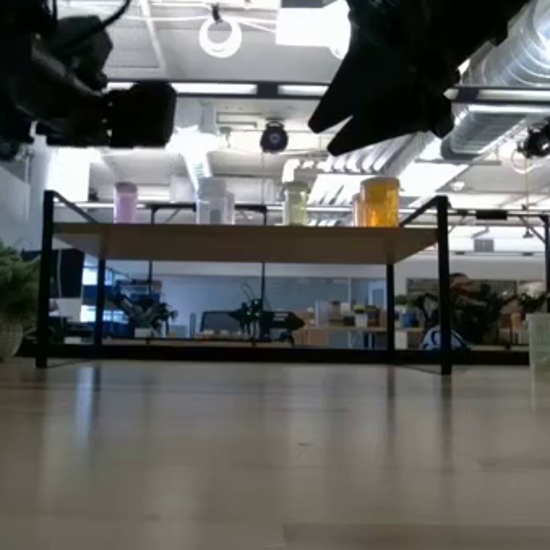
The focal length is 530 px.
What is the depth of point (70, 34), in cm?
49.2
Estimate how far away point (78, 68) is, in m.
0.470
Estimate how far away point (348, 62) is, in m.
0.371
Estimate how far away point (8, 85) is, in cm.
39.4
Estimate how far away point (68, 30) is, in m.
0.495
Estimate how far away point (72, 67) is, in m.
0.461
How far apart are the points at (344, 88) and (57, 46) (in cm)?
28.1
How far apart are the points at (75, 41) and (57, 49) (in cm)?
1.8
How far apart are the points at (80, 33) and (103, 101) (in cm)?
6.2
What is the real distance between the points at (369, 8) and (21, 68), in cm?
27.1
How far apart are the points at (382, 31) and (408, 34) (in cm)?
3.6
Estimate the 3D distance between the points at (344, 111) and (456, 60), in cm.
8.6
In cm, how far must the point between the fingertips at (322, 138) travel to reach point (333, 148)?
2.0
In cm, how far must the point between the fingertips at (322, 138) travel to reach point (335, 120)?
3.1
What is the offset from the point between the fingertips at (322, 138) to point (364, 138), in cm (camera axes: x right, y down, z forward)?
3.5, -0.2, 0.8
